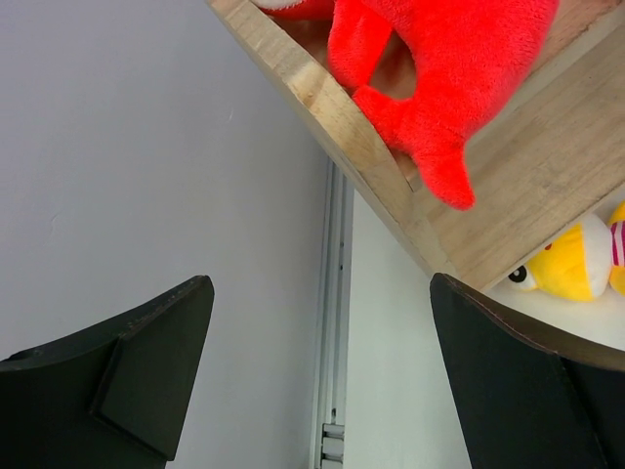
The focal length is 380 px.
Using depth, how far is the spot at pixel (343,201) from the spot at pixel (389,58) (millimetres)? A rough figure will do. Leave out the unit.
555
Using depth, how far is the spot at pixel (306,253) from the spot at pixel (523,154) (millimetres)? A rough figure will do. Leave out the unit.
400
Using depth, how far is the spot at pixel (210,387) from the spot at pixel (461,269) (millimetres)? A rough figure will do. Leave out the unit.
315
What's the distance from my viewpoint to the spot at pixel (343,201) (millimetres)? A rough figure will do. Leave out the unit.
735
